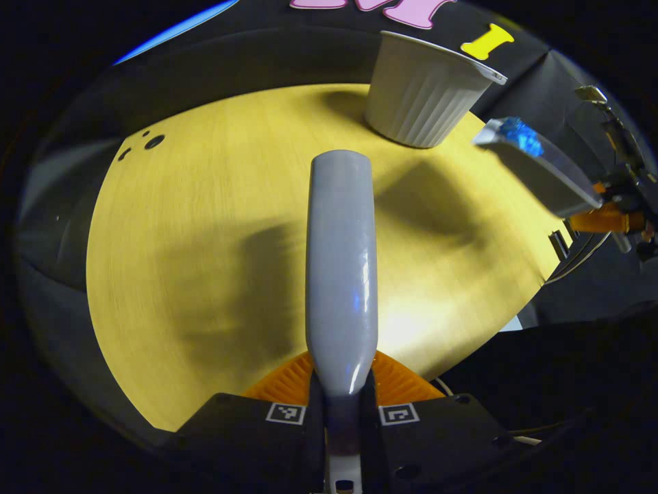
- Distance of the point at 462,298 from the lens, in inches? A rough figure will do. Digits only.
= 8
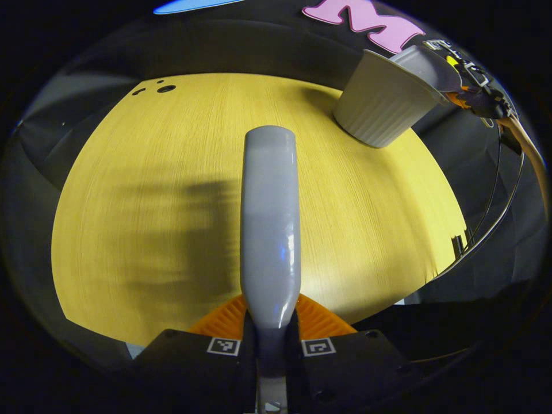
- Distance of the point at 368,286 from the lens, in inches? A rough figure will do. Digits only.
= 7
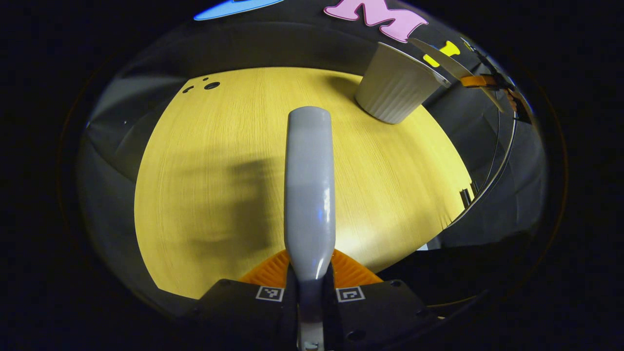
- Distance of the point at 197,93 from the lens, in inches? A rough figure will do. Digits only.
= 8
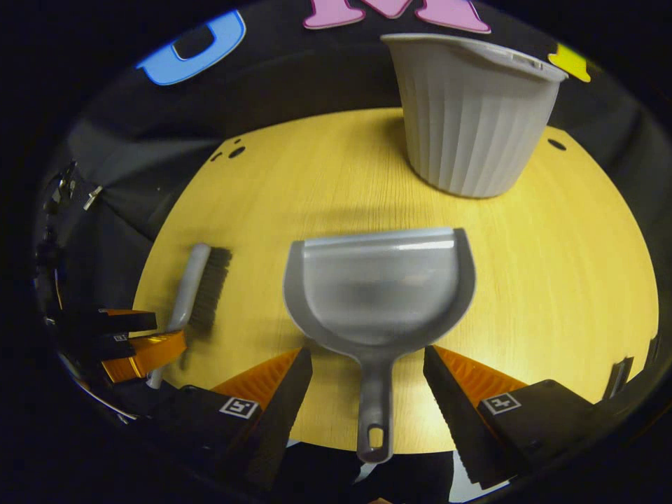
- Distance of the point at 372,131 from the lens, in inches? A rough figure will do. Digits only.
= 15
